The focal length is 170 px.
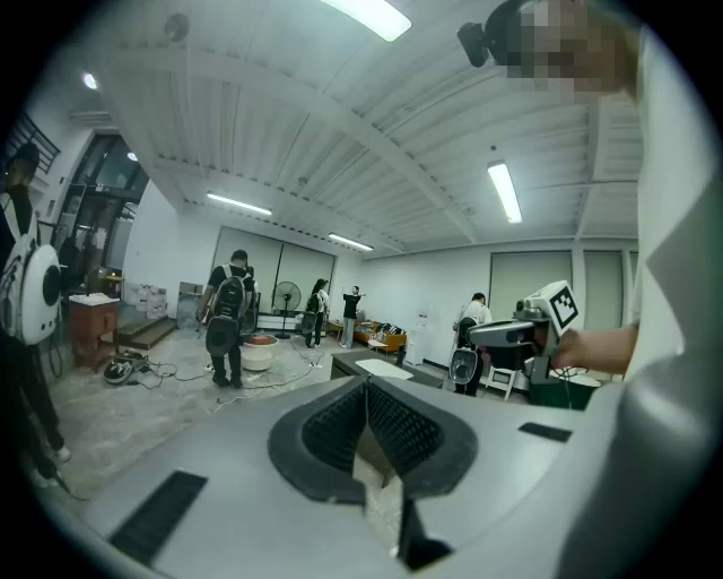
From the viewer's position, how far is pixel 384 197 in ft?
8.534

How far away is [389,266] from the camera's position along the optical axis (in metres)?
5.279

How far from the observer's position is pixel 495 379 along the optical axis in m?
2.252

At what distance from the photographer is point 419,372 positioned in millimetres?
1281

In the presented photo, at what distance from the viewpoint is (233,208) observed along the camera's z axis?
339.3cm

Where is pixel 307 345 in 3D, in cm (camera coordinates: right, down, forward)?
(-138.1, 132.3, 372.9)

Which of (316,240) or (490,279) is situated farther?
(316,240)

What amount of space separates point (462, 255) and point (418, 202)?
1.783m

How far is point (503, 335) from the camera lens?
0.690 ft

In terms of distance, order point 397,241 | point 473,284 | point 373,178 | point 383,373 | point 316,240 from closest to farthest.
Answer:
point 383,373 → point 373,178 → point 473,284 → point 397,241 → point 316,240

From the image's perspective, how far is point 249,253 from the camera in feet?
13.774

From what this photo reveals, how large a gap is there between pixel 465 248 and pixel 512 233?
108.6 cm

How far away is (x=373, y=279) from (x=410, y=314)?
1922 mm

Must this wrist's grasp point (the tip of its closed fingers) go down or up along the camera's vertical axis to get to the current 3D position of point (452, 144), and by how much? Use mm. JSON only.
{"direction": "up", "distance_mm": 1551}

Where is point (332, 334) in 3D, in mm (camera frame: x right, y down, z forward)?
(-1130, 1494, 5422)

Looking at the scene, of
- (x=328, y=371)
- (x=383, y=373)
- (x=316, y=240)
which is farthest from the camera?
(x=316, y=240)

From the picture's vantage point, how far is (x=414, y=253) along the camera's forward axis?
4621 mm

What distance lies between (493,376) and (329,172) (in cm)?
411.6

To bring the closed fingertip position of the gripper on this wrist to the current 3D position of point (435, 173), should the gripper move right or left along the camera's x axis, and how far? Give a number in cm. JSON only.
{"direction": "right", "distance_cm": 86.2}

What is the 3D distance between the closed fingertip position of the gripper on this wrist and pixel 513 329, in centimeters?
23.1

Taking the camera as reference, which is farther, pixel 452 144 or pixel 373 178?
pixel 373 178

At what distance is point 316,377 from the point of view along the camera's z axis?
7.963 feet

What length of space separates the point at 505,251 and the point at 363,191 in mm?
3031

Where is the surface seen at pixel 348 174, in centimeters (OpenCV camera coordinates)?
(-26.4, -163.4, 214.6)

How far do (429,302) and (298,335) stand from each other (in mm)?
3736

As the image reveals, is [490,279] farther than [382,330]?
No

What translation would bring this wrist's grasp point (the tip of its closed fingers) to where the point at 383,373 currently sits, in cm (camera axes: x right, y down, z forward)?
(11.6, 58.5, 108.3)
